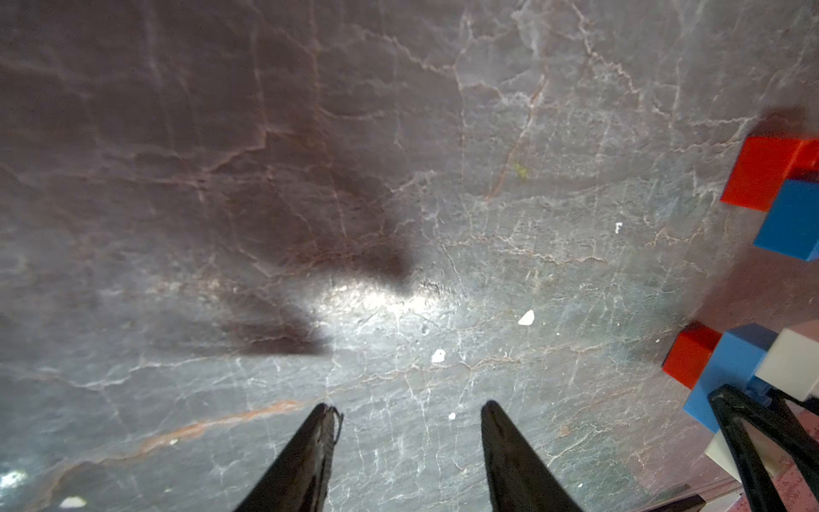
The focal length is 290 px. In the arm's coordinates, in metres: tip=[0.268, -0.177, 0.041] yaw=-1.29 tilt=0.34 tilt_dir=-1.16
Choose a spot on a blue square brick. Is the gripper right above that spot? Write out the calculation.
Blue square brick: pixel (743, 345)
Going straight down, the gripper lands at: (382, 352)
Offset right in the picture: about 0.214 m
Offset up in the picture: about -0.034 m, ignoring height (the point only appears above the landing spot because of the viewpoint)
Picture right, in the arm's axes = (cos(yaw), sin(yaw)) = (cos(-1.29), sin(-1.29)) = (0.277, -0.961)
Picture up, in the arm's axes = (-sin(yaw), cos(yaw)) = (0.961, 0.277)
Move = offset right * picture right + offset up * picture up = 0.214 * (0.277, -0.961) + (-0.034) * (0.961, 0.277) = (0.027, -0.215) m
Goal = tip + move = (0.268, -0.177) + (0.027, -0.215) = (0.295, -0.392) m
Length of the move = sqrt(0.027^2 + (-0.215)^2) = 0.217 m
Lined up (within 0.02 m)? 0.217 >= 0.02, so no
